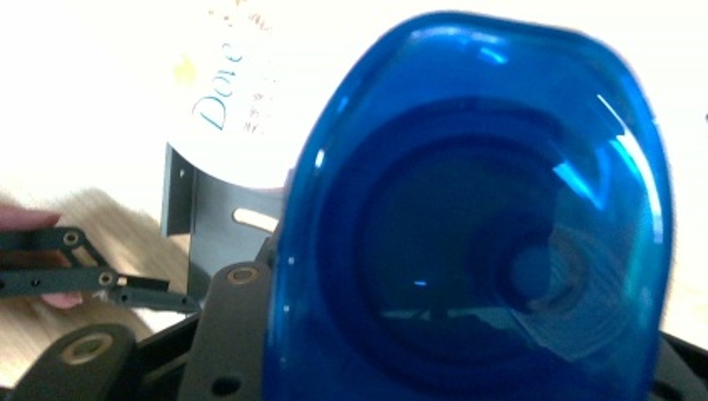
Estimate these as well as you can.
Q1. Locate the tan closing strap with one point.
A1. no tan closing strap visible

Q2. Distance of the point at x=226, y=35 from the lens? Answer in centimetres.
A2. 14.2

